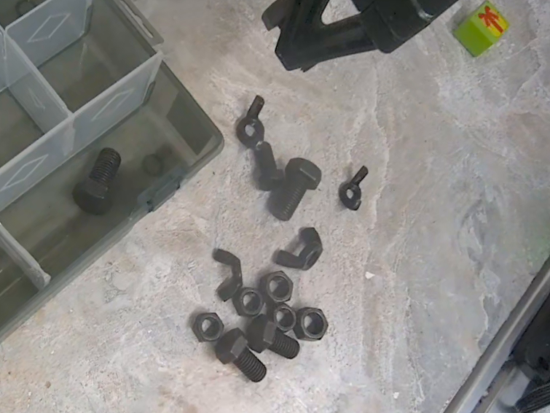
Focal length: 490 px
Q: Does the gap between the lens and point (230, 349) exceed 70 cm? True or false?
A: false
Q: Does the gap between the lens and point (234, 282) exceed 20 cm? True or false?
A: true
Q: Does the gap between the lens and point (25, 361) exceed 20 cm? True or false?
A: true
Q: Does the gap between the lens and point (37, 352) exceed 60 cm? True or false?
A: false
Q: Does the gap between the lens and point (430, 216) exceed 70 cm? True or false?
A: false
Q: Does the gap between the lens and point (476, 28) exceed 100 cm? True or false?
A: false
